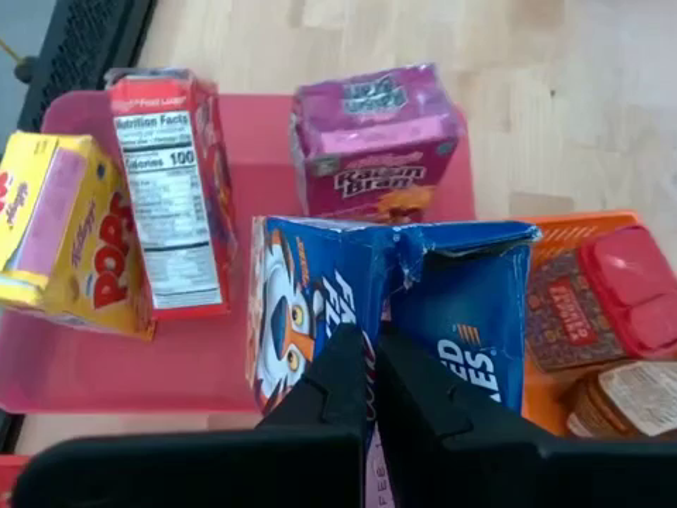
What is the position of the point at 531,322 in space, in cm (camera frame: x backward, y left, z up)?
(-28.8, -12.0, -4.3)

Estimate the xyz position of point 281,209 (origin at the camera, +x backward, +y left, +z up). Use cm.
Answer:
(-32.4, 4.1, 3.1)

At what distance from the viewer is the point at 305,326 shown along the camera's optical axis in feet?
0.41

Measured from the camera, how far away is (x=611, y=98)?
37.2cm

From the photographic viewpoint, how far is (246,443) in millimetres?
35

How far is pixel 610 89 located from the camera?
0.38 meters

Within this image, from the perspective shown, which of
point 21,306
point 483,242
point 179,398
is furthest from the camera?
point 179,398

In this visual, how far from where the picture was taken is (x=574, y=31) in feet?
1.28

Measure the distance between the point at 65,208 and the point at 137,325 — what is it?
0.10 m

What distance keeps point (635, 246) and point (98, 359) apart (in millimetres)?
317

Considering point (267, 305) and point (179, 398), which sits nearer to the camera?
point (267, 305)

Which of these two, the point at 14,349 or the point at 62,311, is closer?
the point at 62,311

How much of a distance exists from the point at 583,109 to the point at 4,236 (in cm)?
39.3

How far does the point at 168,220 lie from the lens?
0.22m

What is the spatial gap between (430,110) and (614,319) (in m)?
0.14

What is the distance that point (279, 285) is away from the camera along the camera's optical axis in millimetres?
145

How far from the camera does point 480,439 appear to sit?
0.188 feet

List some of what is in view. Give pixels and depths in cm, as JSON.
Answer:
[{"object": "red-lidded tub", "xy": [633, 288], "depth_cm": 23.0}, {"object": "brown packet", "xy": [660, 395], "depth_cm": 22.3}, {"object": "magenta box", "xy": [374, 127], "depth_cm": 20.8}, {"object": "red box", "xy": [171, 191], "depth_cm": 21.5}]
